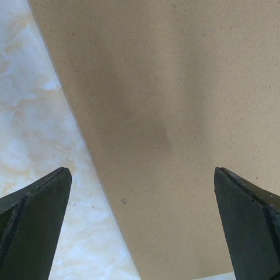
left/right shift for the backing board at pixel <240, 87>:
7 cm right
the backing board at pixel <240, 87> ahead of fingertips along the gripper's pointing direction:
6 cm
